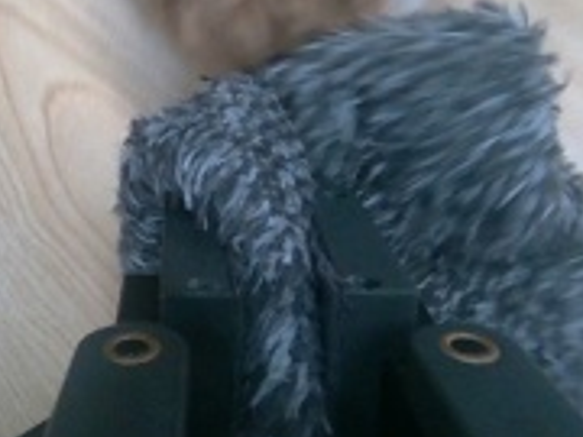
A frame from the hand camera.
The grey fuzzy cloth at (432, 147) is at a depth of 11.4 centimeters.
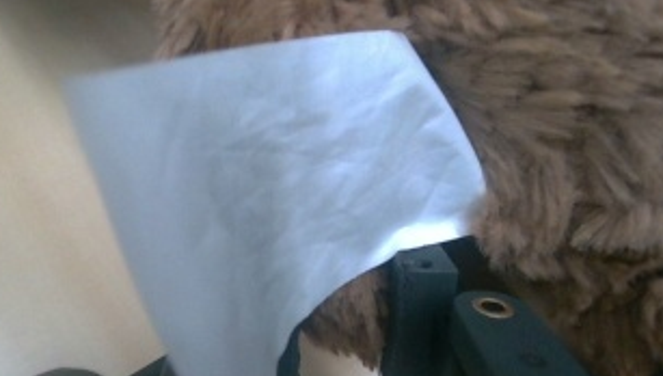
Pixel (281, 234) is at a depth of 8.3 centimeters.
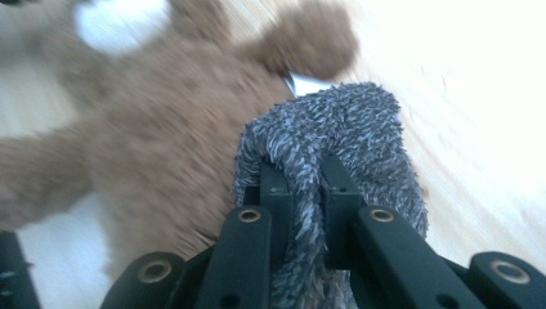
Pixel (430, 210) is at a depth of 22.1 centimeters.
